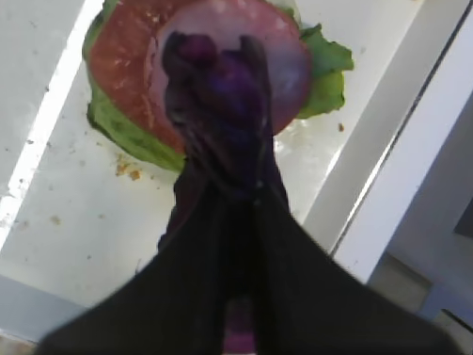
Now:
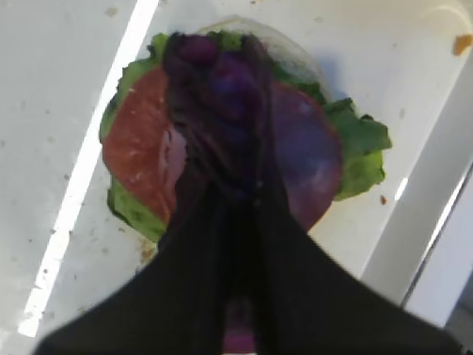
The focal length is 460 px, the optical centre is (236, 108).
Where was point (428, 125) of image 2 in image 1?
[384, 62]
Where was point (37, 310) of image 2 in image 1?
[10, 218]
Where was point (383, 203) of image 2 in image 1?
[340, 131]
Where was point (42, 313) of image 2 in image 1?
[16, 221]
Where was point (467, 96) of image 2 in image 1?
[420, 35]
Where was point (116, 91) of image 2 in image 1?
[102, 7]
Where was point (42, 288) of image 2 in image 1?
[16, 197]
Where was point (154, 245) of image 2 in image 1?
[129, 160]
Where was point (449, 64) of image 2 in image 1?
[407, 7]
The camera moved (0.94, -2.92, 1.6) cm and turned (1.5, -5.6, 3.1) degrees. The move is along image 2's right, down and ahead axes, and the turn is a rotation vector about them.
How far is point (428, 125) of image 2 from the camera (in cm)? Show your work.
Match in image 1: (384, 62)
Lens distortion: small
With the camera's turn undone = (384, 62) rotated by (-1.5, 5.6, -3.1) degrees = (432, 63)
Shift in y = 63 - 125 = -62 px
Pixels from centre = 63 - 108 = -45 px
Depth = (focal length · move down - pixels from centre · move ahead) / shift = (460 · (-2.92) - (-45) · 1.6) / (-62) = (-1343.2 - (-72)) / (-62) = -1271.2 / (-62) = 20.5 cm
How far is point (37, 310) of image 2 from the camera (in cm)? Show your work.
Match in image 1: (10, 218)
Lens distortion: small
With the camera's turn undone = (10, 218) rotated by (-1.5, 5.6, -3.1) degrees = (68, 237)
Shift in y = 237 - 310 = -73 px
Pixels from centre = 237 - 108 = 129 px
Depth = (focal length · move down - pixels from centre · move ahead) / shift = (460 · (-2.92) - 129 · 1.6) / (-73) = (-1343.2 - 206.4) / (-73) = -1549.6 / (-73) = 21.2 cm
